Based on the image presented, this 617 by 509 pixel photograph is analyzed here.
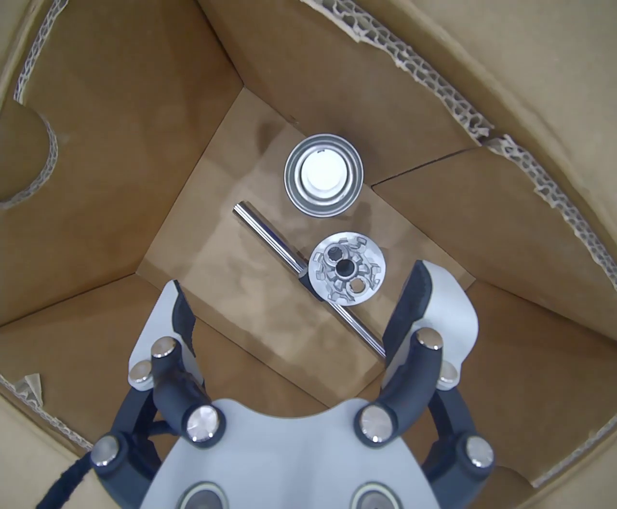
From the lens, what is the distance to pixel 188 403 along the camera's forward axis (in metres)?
0.065

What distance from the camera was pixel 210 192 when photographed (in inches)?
8.88

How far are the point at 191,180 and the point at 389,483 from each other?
249 mm

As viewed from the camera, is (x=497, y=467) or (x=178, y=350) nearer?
(x=178, y=350)

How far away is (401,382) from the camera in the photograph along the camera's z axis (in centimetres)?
6.8

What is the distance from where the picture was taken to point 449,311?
0.257 feet

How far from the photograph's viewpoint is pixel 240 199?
0.227m

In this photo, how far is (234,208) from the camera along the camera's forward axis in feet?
0.716

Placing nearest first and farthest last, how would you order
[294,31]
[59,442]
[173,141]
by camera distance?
1. [294,31]
2. [59,442]
3. [173,141]

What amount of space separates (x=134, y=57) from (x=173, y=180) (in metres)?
0.110

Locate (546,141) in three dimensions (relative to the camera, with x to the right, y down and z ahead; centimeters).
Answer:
(6.7, -3.1, 5.7)

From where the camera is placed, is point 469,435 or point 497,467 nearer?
point 469,435

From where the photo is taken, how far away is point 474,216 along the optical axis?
0.126 m

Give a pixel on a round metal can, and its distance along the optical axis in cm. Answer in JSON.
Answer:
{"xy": [323, 175], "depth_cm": 11.8}

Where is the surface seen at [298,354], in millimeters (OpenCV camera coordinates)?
(-6, 112, 260)

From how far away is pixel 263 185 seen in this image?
8.80 inches

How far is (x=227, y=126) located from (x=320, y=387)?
29.4cm

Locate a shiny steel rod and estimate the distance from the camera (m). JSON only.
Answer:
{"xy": [270, 236], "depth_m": 0.223}

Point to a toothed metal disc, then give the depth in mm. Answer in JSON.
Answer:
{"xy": [347, 274], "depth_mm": 184}

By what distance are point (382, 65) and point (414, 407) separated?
0.344ft
